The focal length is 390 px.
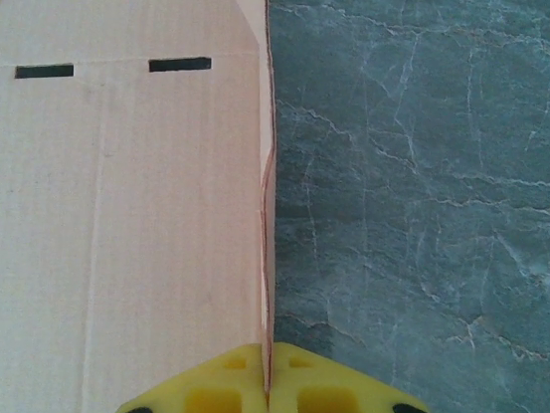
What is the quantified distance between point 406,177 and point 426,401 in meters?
0.071

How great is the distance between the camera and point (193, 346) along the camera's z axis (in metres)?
0.111

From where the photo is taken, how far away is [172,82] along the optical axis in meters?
0.133

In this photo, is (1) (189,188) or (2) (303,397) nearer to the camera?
(2) (303,397)

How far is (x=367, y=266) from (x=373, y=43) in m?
0.089

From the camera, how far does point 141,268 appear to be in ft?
0.386

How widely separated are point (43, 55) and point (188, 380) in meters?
0.129

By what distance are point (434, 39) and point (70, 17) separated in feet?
0.457

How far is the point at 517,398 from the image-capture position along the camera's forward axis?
0.111 meters

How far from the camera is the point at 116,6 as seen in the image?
14.3cm

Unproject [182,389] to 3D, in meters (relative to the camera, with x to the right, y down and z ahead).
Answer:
(-0.017, 0.033, 0.069)

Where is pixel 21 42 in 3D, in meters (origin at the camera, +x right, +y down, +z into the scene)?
(-0.093, -0.060, 0.141)

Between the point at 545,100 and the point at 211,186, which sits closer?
the point at 211,186

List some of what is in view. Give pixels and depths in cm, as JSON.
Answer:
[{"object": "slotted sheet", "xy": [105, 199], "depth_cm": 12.4}]

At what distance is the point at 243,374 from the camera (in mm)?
75

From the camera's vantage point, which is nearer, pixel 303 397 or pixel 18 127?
pixel 303 397

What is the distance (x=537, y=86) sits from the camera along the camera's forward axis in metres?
0.147

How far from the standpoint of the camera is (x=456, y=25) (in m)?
0.157
